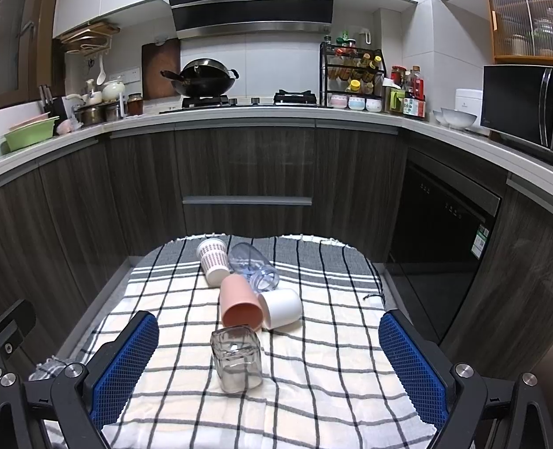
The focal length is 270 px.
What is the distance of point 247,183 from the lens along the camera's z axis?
118.5cm

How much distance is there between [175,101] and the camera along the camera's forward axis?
1517mm

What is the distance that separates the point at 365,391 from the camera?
0.344 metres

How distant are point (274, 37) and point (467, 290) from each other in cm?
159.7

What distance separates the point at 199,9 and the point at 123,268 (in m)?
1.542

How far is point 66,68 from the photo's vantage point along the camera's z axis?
121.7cm

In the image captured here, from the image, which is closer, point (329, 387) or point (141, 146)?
point (329, 387)

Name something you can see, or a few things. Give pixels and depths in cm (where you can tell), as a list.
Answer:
- white cup (282,307): 45.2 cm
- pink cup (238,303): 43.2 cm
- square glass cup (237,358)
- patterned paper cup (213,261): 57.9 cm
- checked cloth (309,395): 34.2 cm
- clear bluish cup (254,266)

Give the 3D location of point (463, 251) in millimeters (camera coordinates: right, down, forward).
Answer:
(549, 73, 658)

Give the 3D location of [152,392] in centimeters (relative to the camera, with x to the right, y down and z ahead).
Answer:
(-18.9, 25.8, 32.7)

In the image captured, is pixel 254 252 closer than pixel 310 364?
No

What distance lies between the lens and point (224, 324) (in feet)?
1.442

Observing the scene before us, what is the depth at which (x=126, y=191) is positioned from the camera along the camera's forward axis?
1.204 m

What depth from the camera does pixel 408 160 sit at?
40.98 inches

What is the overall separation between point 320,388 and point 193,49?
5.876ft

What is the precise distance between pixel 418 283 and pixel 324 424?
32.22 inches

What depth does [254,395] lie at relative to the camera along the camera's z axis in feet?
1.121

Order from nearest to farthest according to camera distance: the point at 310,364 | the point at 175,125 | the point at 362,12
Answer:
the point at 310,364, the point at 175,125, the point at 362,12
